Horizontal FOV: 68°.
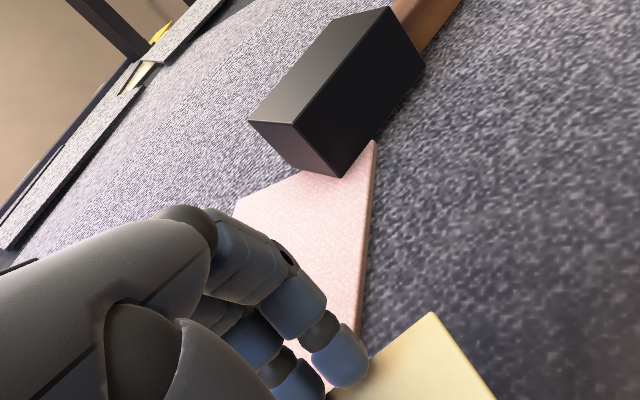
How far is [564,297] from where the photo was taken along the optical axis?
205 mm

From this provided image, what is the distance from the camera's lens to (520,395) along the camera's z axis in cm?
19.2

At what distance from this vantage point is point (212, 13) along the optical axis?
1109 mm

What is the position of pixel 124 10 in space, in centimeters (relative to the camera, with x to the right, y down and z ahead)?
(-98.9, -95.9, 239.3)

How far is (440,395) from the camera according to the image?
13.6cm

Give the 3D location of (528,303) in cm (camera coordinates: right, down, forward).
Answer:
(9.4, 4.7, 21.4)

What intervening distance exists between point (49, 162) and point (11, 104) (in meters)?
1.016

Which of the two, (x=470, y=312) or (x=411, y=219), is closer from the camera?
(x=470, y=312)

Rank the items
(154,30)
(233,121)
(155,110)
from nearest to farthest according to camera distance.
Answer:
(233,121) → (155,110) → (154,30)

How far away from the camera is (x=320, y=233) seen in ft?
1.079

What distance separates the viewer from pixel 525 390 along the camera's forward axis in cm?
19.2

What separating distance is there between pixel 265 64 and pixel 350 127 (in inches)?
14.12

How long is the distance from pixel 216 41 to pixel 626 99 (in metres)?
0.838

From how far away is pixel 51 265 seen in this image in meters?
0.071

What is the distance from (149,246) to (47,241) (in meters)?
0.841

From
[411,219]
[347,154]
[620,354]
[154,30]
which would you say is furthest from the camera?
[154,30]

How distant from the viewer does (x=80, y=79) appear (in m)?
2.188

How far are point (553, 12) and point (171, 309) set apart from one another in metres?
0.348

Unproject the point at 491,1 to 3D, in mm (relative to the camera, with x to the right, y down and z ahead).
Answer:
(143, -165, 394)

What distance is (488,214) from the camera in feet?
0.849

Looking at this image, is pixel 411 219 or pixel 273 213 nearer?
pixel 411 219

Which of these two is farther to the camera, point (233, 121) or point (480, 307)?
point (233, 121)

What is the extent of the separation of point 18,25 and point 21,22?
2.1cm
